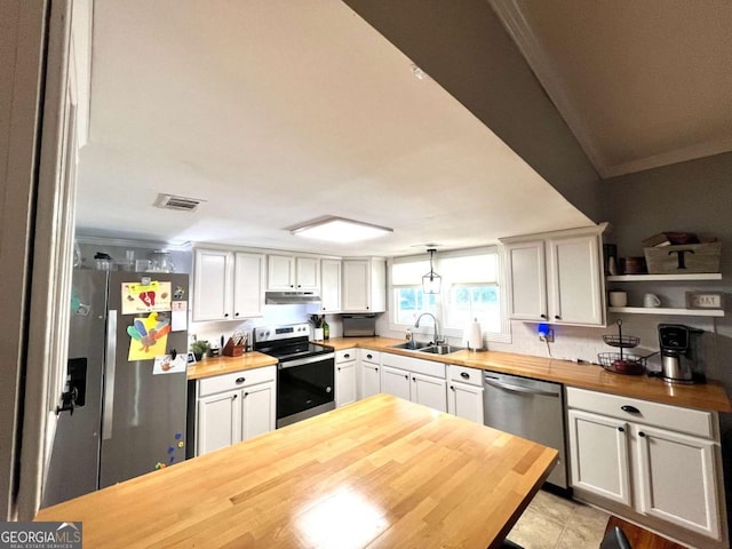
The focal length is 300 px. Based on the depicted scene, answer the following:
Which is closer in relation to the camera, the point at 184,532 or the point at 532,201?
the point at 184,532

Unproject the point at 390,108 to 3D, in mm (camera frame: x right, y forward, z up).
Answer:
(71, 860, 478)

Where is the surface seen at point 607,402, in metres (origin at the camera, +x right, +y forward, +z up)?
(1.71, 2.11, -0.90)

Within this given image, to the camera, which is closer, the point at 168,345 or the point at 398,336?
the point at 168,345

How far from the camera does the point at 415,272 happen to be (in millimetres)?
4211

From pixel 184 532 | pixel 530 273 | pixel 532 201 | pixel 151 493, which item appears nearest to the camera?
pixel 184 532

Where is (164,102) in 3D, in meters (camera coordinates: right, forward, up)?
(-0.55, 0.81, 0.47)

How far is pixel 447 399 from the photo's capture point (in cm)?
301

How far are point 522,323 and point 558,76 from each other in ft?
7.60

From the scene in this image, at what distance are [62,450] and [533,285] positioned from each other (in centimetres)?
373

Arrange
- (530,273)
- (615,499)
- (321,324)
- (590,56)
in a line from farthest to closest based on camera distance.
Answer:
(321,324) > (530,273) > (615,499) > (590,56)

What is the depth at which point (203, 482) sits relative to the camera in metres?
1.16

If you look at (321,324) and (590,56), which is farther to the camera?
(321,324)

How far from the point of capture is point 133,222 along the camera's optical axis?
7.19 feet

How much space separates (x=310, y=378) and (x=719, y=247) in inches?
141

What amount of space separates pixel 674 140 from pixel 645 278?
3.28 feet

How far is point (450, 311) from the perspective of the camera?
3826mm

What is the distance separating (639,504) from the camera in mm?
2002

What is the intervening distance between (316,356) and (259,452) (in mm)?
2142

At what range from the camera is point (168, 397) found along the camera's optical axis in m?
2.35

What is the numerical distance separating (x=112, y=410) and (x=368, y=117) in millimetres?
2571

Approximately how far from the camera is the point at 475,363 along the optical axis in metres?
2.81

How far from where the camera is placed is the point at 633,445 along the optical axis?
2.03m
